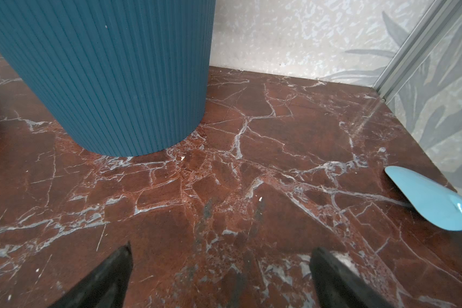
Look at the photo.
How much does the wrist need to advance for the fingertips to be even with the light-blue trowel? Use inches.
3.1 in.

